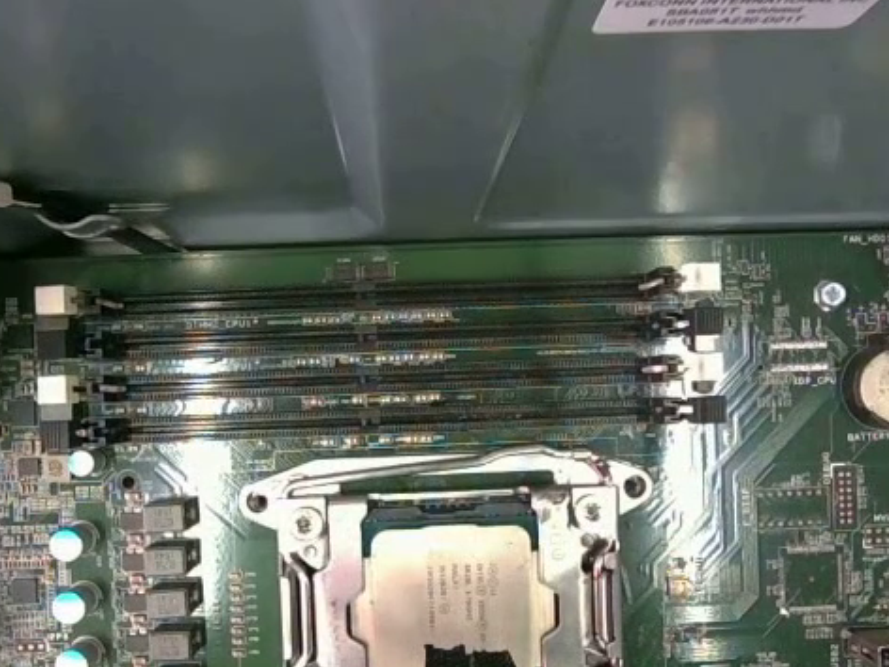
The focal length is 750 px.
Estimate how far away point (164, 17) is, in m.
0.087
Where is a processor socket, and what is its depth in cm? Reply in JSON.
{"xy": [402, 566], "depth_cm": 18.0}
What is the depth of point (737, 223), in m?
0.185
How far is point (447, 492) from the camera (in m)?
0.184
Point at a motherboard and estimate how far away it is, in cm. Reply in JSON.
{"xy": [172, 505], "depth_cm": 18.0}
